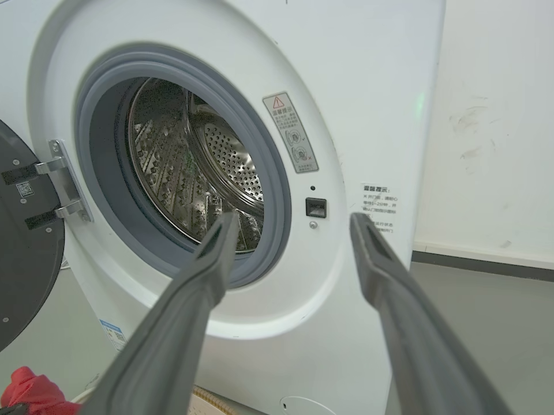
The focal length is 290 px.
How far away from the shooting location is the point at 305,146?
0.925ft

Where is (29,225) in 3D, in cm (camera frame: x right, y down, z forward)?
(-37.6, 2.8, 43.4)

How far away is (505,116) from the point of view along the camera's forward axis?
26.07 inches

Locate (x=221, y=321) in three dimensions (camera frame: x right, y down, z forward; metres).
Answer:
(-0.092, 0.191, 0.480)

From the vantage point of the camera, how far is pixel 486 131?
0.69 metres

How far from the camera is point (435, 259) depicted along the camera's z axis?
2.939 feet

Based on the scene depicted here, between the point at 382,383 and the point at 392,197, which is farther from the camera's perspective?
the point at 382,383

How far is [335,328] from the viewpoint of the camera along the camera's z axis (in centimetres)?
35.5

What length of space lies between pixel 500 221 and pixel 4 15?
1.10 meters

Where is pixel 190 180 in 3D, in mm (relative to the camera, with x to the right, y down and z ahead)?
(-219, -70, 729)

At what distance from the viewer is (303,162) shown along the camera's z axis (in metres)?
0.29

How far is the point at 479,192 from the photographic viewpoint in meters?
0.76

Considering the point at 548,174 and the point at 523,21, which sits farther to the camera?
the point at 548,174

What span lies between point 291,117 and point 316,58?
0.06m

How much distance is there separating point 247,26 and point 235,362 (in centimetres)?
49.5

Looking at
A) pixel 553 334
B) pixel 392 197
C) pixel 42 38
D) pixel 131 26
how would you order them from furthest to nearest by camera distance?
pixel 553 334 > pixel 42 38 > pixel 131 26 > pixel 392 197

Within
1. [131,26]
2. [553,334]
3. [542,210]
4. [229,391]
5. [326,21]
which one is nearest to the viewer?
[326,21]

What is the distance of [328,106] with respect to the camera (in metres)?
0.24

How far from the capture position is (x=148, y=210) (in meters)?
0.54

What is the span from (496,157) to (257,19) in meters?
0.76

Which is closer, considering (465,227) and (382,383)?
(382,383)

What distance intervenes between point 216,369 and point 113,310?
249 millimetres

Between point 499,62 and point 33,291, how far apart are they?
3.417ft
